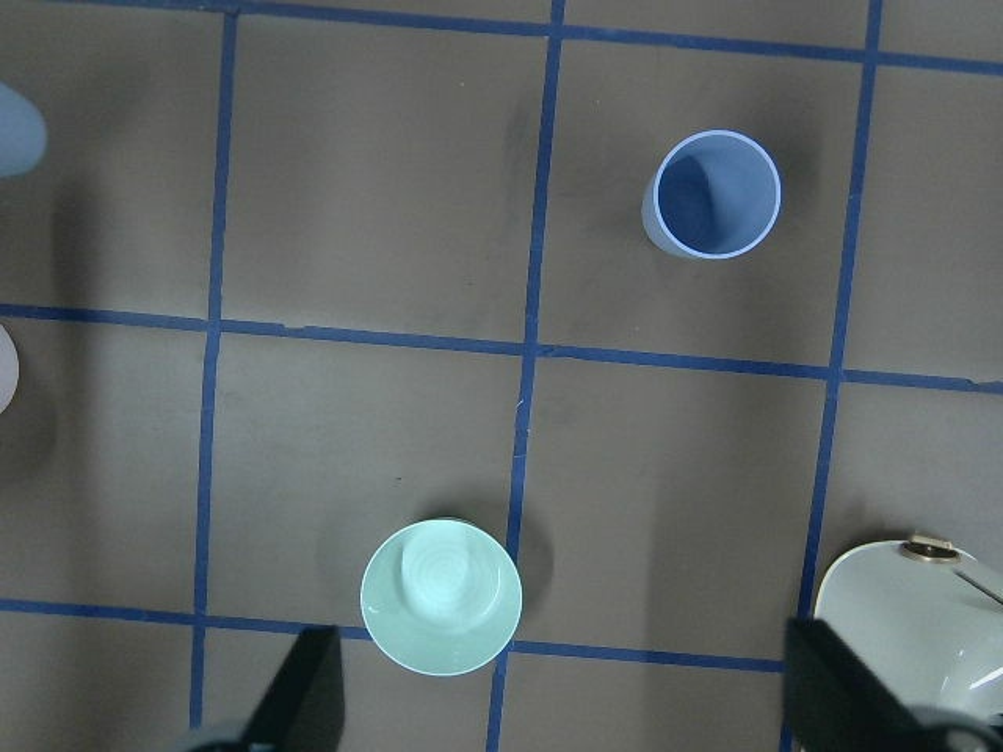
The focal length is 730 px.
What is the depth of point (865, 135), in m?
0.539
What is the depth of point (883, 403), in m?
0.561
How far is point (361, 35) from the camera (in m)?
0.534
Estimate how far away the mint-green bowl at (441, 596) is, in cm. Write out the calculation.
True size ~ 11.5 cm
Opposite edges: (385, 653), (496, 542)
Apparent size = sqrt((496 - 385)**2 + (653 - 542)**2) = 157 px
Depth = focal length * true size / apparent size = 730 * 11.5 / 157 = 53.5 cm
